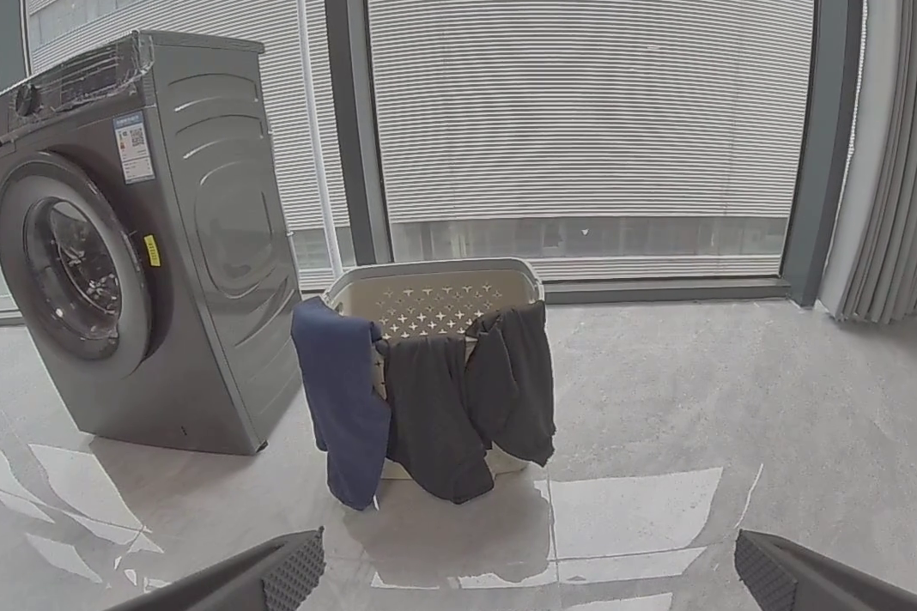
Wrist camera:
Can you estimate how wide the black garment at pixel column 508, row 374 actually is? About 13.6 centimeters.
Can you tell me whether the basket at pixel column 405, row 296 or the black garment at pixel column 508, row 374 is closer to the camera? The nearer one is the black garment.
